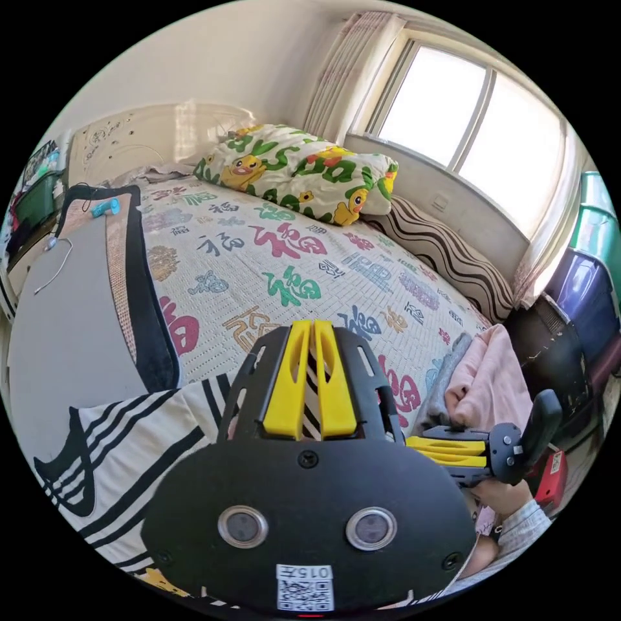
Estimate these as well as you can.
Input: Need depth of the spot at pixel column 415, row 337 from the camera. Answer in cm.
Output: Close to 44.0cm.
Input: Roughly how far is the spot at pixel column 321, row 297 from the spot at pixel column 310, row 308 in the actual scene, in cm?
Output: approx 4.8cm
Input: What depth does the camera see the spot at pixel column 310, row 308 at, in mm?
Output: It's about 384mm away.
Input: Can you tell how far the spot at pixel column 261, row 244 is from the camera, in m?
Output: About 0.502m from the camera.
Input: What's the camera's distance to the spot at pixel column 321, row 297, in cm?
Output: I'd say 41.6cm.
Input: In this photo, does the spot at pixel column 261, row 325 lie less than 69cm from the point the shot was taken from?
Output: yes
